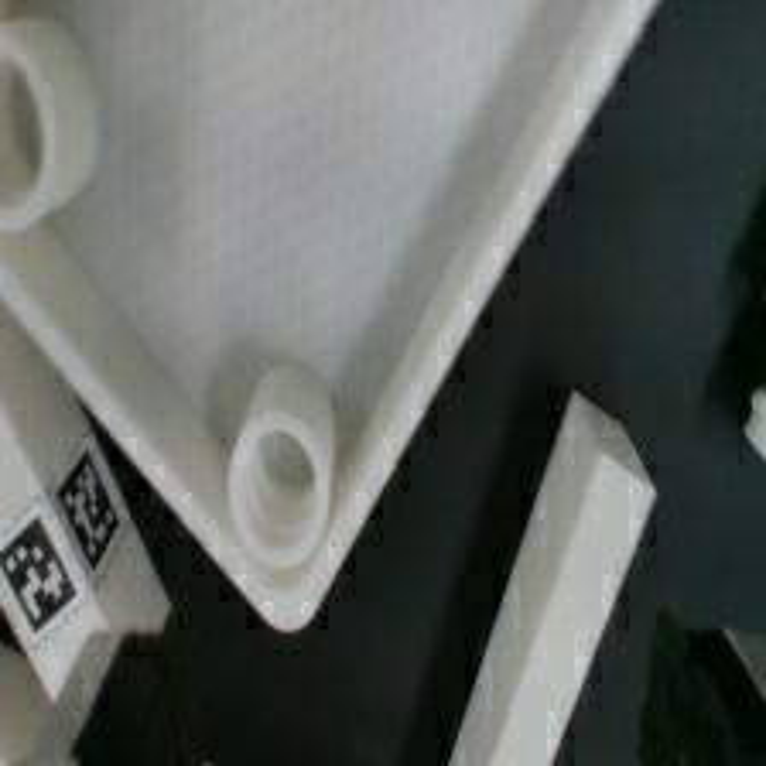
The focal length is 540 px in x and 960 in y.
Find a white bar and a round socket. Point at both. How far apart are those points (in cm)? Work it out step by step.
White bar: pixel (569, 600), depth: about 18.8 cm
Round socket: pixel (278, 459), depth: about 20.6 cm
Difference across the image: about 10.8 cm
Depth difference = 20.6 - 18.8 = 1.8 cm
Distance = sqrt(difference across the image^2 + depth difference^2) = sqrt(10.8^2 + 1.8^2) = 10.9 cm
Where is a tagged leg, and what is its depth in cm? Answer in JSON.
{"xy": [56, 548], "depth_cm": 18.8}
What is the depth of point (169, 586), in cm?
22.2
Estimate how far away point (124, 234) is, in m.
0.191
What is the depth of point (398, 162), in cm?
18.4
